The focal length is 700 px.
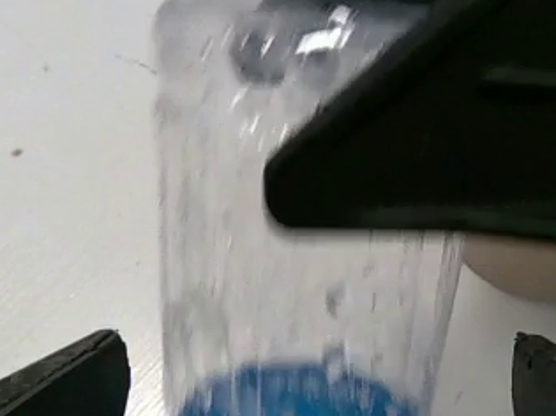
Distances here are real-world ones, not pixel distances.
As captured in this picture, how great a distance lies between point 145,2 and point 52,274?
0.779 feet

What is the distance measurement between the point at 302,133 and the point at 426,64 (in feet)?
0.068

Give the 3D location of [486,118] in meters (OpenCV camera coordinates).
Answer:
(0.030, -0.013, 0.098)

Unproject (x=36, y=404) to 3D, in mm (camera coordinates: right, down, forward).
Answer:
(-37, 30, 107)

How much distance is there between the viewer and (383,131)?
0.099 m

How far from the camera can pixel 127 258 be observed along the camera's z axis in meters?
0.441

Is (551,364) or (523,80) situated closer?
(523,80)

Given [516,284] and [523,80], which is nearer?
[523,80]

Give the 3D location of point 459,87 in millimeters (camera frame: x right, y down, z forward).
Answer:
(25, -17, 96)

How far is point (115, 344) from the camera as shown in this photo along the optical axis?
0.146 m

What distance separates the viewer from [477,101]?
0.317 feet

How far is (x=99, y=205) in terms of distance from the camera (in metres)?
0.459

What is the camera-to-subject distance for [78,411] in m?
0.124

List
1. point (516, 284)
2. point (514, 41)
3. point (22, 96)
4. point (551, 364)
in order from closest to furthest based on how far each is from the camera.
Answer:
1. point (514, 41)
2. point (551, 364)
3. point (516, 284)
4. point (22, 96)

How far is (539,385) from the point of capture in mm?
122

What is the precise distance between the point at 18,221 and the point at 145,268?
0.278ft

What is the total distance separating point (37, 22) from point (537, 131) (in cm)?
50.0

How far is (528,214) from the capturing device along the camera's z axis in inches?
4.10

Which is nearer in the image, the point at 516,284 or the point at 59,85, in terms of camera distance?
the point at 516,284

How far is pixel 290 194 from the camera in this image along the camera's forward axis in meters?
0.103

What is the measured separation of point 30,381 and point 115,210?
0.353 meters

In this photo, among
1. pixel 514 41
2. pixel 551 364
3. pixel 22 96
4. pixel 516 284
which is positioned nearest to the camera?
pixel 514 41
